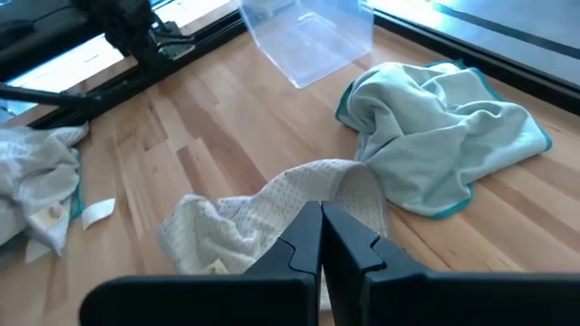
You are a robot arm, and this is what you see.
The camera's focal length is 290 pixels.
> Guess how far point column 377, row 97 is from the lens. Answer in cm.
Roughly 32.1 centimeters.
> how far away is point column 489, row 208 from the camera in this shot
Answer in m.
I'd estimate 0.288 meters.
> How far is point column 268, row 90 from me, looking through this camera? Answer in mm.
Depth: 489 millimeters.
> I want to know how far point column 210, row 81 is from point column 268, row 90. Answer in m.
approx 0.132 meters
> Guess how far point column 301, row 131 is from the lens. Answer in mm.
About 413 millimeters from the camera.
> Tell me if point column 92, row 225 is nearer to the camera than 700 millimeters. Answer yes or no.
yes
